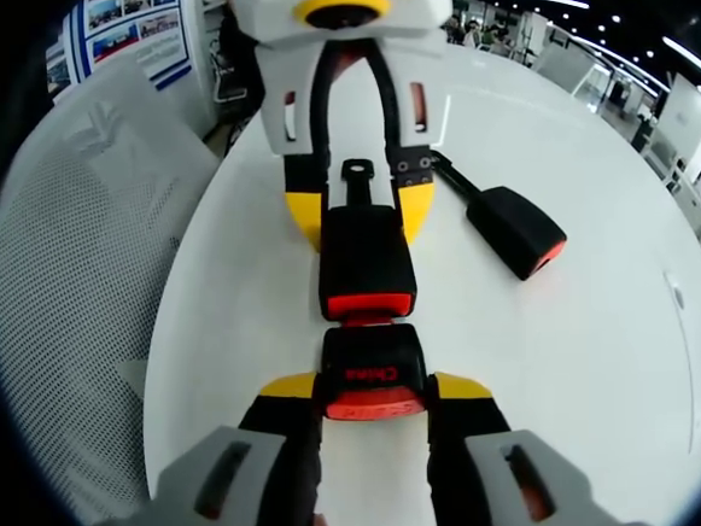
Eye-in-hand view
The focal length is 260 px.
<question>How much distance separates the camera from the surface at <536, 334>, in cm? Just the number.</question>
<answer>13</answer>
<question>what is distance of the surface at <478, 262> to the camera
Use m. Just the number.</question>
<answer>0.16</answer>
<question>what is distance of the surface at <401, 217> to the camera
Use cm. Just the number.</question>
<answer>15</answer>
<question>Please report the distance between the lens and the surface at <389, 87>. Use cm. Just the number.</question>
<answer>10</answer>
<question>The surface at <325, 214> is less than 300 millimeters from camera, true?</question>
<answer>yes</answer>
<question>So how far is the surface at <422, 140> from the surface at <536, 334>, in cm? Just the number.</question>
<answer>14</answer>
